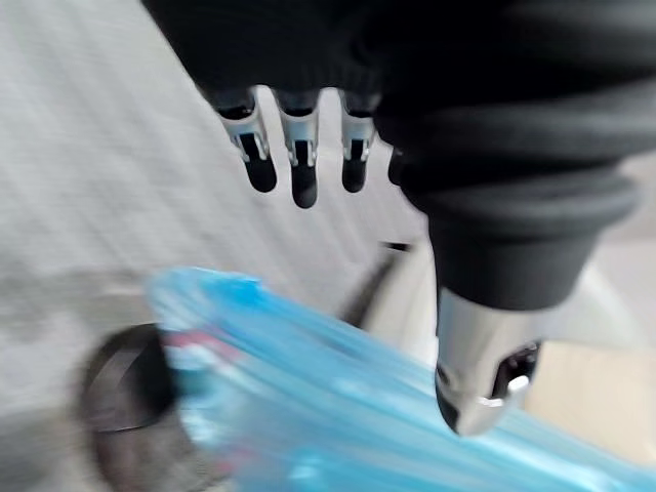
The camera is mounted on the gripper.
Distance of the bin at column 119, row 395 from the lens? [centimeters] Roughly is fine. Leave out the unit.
48
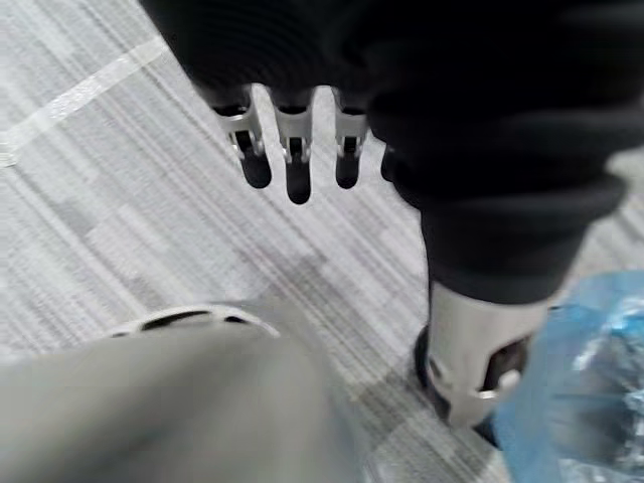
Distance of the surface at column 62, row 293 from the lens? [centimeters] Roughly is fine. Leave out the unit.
46
